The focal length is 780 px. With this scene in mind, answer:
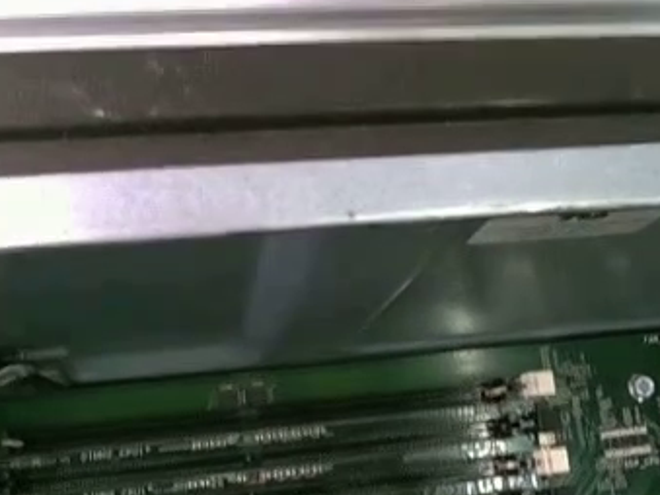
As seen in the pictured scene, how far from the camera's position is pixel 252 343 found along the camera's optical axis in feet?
0.618

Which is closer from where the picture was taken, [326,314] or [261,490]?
[326,314]

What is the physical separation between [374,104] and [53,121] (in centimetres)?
2.9

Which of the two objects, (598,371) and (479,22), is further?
(479,22)

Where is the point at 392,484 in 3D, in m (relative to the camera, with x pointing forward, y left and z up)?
(0.209, -0.017, -0.065)

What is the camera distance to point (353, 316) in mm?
169

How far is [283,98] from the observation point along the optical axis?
0.239ft

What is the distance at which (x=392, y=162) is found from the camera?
0.243 feet

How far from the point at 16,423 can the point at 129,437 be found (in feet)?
0.097

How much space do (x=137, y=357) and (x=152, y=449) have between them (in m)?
0.030

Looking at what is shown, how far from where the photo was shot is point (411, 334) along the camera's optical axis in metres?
0.197

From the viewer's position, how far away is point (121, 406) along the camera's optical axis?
0.672 ft

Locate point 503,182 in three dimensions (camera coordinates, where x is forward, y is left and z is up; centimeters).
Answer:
(7.5, -1.7, 0.6)

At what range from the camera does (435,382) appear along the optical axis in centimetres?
21.9

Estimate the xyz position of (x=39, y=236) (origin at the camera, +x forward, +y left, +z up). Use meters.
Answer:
(0.067, 0.025, 0.001)

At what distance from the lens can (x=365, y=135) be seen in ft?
0.245

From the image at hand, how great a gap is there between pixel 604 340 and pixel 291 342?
99 millimetres

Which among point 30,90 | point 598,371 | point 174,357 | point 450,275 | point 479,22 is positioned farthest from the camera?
point 479,22

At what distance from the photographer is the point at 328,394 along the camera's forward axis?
0.702 ft

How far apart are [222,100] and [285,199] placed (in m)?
0.011

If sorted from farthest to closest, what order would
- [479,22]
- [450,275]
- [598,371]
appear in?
1. [479,22]
2. [598,371]
3. [450,275]

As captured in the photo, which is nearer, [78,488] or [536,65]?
[536,65]
